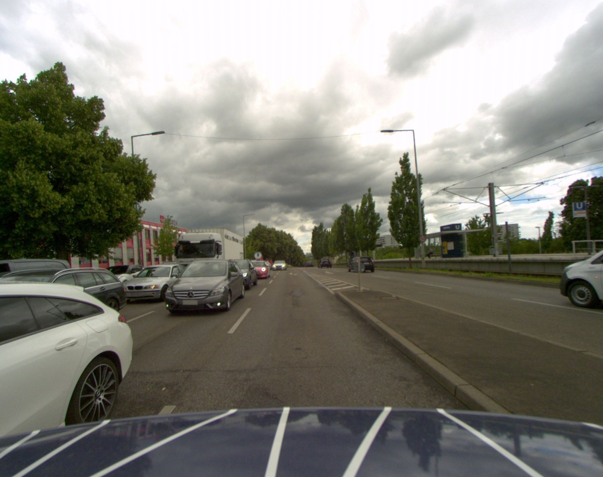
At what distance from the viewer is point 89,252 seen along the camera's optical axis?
52.7 ft

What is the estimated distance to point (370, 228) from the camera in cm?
3690

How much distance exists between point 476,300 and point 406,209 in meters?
16.9

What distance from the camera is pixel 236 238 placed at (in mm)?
24043

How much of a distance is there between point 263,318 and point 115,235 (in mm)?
14089

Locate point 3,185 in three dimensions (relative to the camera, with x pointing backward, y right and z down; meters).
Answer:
(-12.18, -12.52, -2.20)

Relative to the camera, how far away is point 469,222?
4864 centimetres

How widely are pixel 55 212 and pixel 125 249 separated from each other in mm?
27684

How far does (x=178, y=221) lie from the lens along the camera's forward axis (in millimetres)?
54849

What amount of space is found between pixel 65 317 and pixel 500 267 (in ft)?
89.8

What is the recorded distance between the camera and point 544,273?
65.4ft

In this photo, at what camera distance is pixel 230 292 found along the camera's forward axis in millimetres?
9001

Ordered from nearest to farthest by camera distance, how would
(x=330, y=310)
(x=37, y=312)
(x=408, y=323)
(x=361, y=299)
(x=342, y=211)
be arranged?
(x=37, y=312) < (x=408, y=323) < (x=330, y=310) < (x=361, y=299) < (x=342, y=211)

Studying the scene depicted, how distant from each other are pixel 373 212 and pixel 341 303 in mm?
28712

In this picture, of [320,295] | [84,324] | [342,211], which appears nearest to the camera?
[84,324]

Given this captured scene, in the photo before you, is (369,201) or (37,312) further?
(369,201)

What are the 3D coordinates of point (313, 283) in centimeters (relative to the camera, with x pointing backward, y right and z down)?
(-1775, 67, 273)

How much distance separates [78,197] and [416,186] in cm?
2446

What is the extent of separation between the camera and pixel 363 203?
124 feet

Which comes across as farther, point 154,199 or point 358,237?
point 358,237

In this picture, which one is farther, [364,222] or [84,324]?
[364,222]

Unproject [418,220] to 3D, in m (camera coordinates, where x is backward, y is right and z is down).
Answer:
(-26.02, 9.84, -1.47)

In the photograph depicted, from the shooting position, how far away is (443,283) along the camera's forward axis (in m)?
15.4
